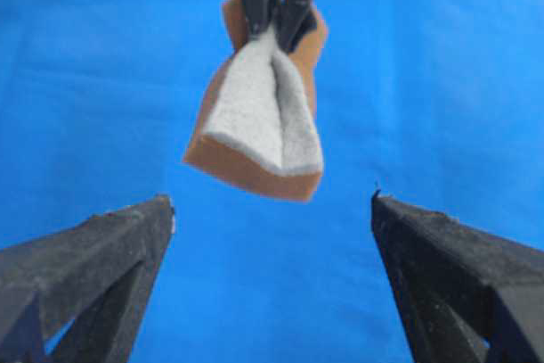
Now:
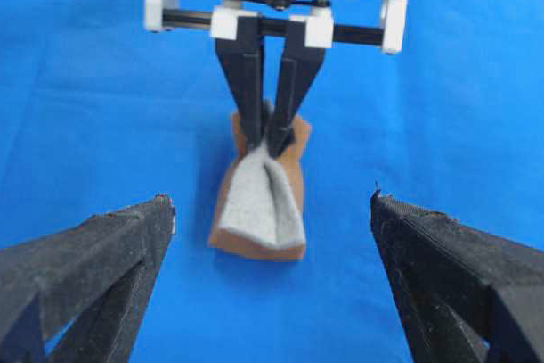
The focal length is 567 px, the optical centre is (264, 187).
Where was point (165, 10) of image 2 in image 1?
moved
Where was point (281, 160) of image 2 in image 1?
moved
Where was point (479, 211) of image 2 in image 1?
[473, 217]
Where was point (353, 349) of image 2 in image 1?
[341, 354]
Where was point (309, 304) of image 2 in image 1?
[298, 307]
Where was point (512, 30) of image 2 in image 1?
[514, 30]
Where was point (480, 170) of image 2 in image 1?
[475, 175]
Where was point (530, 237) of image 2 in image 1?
hidden
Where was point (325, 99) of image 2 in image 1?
[321, 93]
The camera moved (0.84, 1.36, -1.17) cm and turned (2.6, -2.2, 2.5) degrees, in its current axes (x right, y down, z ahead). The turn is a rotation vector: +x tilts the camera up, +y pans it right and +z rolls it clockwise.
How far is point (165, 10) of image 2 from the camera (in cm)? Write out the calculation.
Same point in image 1: it moved, so can't triangulate
Depth ≈ 28.2 cm
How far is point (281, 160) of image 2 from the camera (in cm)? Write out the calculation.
Same point in image 1: it moved, so can't triangulate
Depth ≈ 33.6 cm
